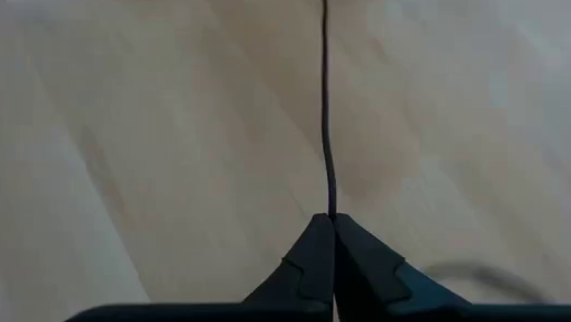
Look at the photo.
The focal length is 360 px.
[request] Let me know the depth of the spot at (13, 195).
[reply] 14.9 cm
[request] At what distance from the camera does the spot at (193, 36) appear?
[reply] 17.9 cm
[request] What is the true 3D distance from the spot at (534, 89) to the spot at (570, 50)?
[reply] 3.5 cm
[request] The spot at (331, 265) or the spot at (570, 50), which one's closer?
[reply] the spot at (331, 265)
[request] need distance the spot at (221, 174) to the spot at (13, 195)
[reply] 8.4 cm
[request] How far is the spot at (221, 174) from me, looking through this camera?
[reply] 15.2 cm
